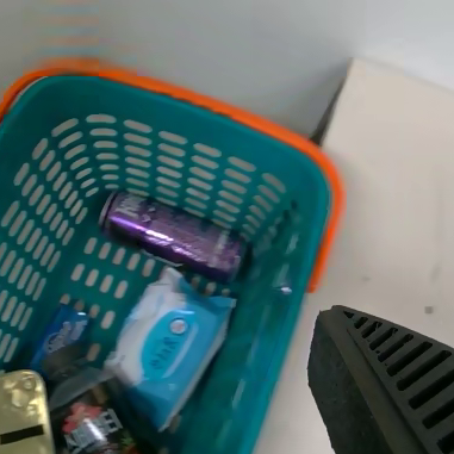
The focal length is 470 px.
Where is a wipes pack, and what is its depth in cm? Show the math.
Location: (173, 330)
Endpoints: (125, 321), (203, 369)
Size in the image = sqrt((203 - 125)**2 + (369 - 321)**2) = 92 px
True size ~ 9.4 cm
Distance from the camera = focal length * true size / size in the image = 470 * 9.4 / 92 = 48.0 cm
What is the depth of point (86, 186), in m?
0.503
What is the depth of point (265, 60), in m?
0.497
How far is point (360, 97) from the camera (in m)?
0.441
